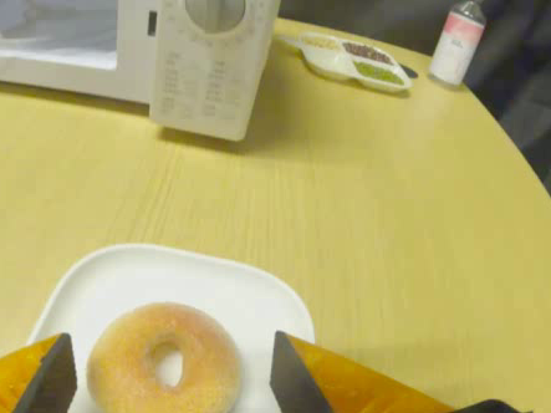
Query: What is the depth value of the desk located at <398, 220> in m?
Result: 0.31
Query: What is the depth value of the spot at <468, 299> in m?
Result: 0.27
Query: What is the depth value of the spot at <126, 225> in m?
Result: 0.23
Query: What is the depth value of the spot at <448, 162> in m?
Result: 0.40
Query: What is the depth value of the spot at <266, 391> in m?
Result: 0.18
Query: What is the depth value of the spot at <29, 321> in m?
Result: 0.17
